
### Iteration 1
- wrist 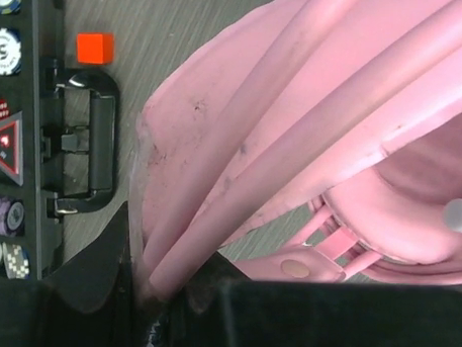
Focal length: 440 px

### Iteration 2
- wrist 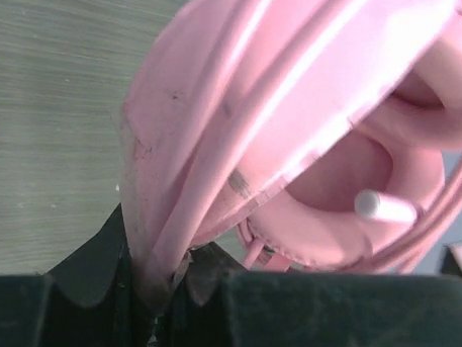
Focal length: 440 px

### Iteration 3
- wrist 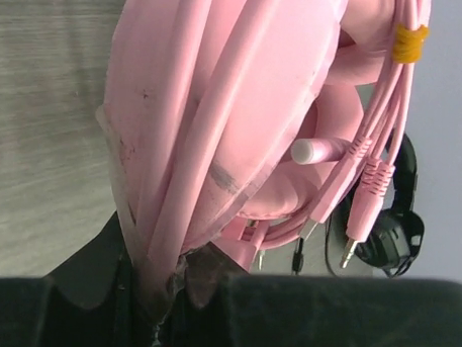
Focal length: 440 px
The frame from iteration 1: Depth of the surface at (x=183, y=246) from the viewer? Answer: 9.0 cm
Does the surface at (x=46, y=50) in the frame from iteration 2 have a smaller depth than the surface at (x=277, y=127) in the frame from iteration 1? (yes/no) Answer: no
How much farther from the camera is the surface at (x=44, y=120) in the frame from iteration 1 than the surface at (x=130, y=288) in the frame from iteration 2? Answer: 27.4 cm
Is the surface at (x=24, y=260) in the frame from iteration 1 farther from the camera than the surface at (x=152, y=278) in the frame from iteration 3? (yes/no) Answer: yes
